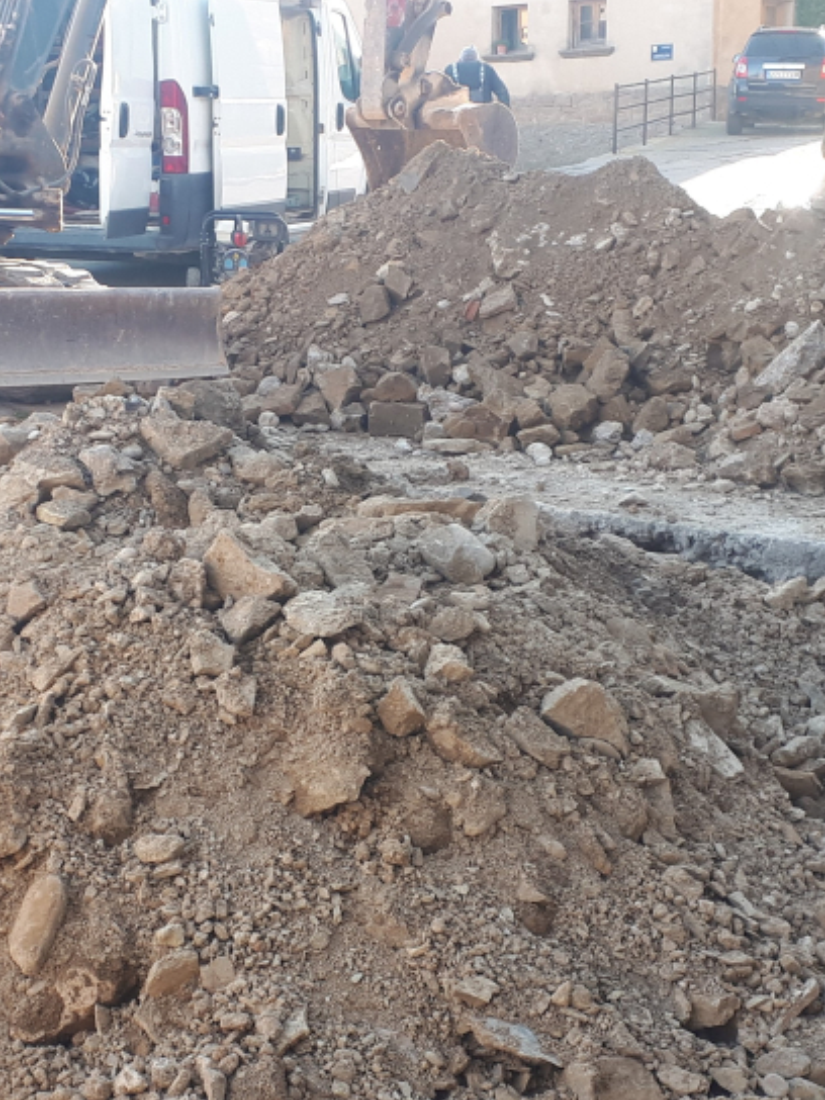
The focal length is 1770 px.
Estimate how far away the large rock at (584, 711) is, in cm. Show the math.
Opposite edges: (541, 700), (627, 731)
Actual size: about 17.7 cm
Apparent size = sqrt((627 - 541)^2 + (731 - 700)^2) = 91 px
Distance = focal length * actual size / apparent size = 1770 * 17.7 / 91 = 344.3 cm
